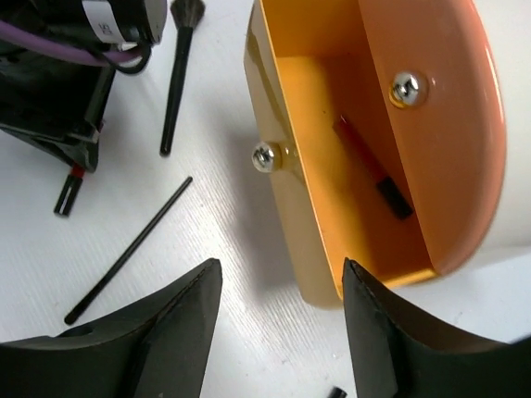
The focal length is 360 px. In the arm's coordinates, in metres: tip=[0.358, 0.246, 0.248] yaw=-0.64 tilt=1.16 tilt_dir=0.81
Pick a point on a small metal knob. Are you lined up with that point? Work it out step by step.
Small metal knob: at (266, 157)
Going straight down, the gripper lands at: (230, 300)
Error right in the picture ≈ 0.008 m
Error up in the picture ≈ 0.090 m
Picture right, in the arm's axes = (cos(yaw), sin(yaw)) = (cos(-0.64), sin(-0.64)) = (0.802, -0.597)
Picture up, in the arm's axes = (-sin(yaw), cos(yaw)) = (0.597, 0.802)
Move = error right · picture right + error up · picture up = 0.008 · (0.802, -0.597) + 0.090 · (0.597, 0.802) = (0.060, 0.067) m
Goal = tip + move = (0.358, 0.246) + (0.060, 0.067) = (0.418, 0.313) m
Length of the move = √(0.060² + 0.067²) = 0.090 m
Lined up (within 0.02 m)? 0.090 ≥ 0.02, so no
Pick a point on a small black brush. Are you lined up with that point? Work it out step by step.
Small black brush: at (186, 13)
Going straight down, the gripper lands at: (230, 300)
Error right in the picture ≈ -0.067 m
Error up in the picture ≈ 0.311 m
Picture right, in the arm's axes = (cos(yaw), sin(yaw)) = (cos(-0.64), sin(-0.64)) = (0.802, -0.597)
Picture up, in the arm's axes = (-sin(yaw), cos(yaw)) = (0.597, 0.802)
Move = error right · picture right + error up · picture up = -0.067 · (0.802, -0.597) + 0.311 · (0.597, 0.802) = (0.132, 0.289) m
Goal = tip + move = (0.358, 0.246) + (0.132, 0.289) = (0.490, 0.535) m
Length of the move = √(0.132² + 0.289²) = 0.318 m
Lined up (within 0.02 m)? 0.318 ≥ 0.02, so no
